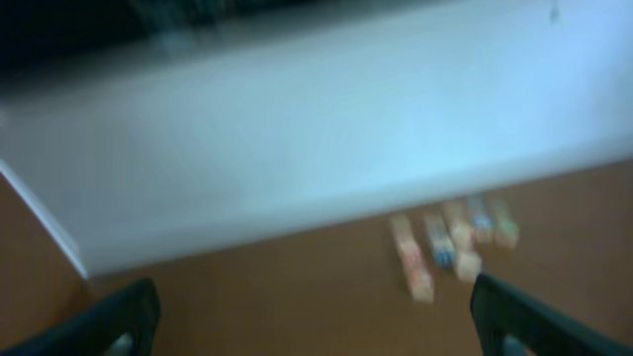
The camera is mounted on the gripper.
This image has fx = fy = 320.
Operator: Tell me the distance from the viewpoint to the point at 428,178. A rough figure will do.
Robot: About 28 in
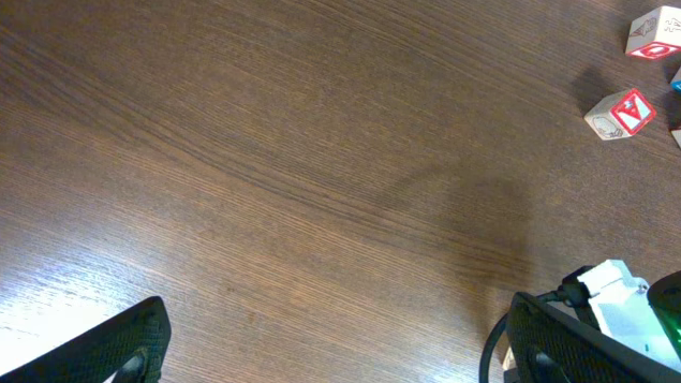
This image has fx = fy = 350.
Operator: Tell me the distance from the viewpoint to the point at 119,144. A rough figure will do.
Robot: About 12 in
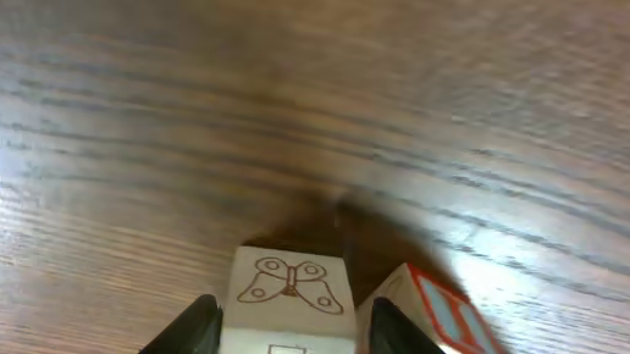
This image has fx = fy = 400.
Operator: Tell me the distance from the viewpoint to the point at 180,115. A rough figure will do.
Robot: About 4 in
